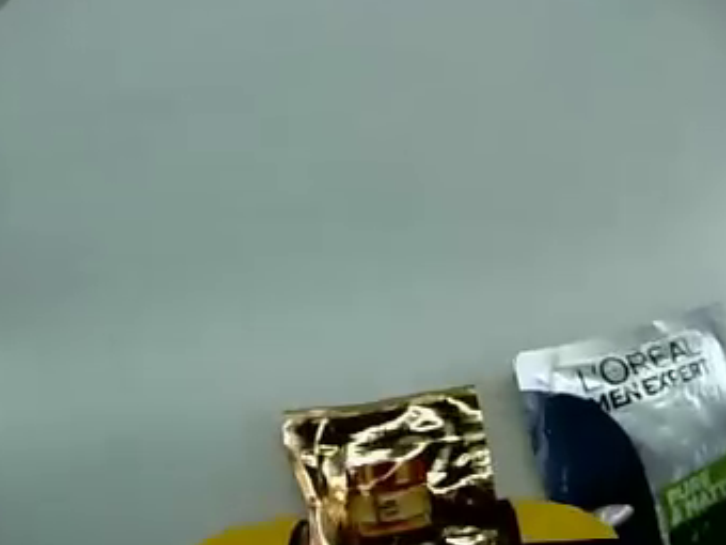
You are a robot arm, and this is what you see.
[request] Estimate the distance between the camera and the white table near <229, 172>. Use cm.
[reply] 20.2
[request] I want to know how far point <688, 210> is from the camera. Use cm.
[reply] 19.4
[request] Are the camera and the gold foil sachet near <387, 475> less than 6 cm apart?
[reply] nope
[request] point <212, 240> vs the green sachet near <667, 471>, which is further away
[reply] point <212, 240>
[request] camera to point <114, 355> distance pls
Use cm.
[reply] 15.5
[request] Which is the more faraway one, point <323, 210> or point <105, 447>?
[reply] point <323, 210>
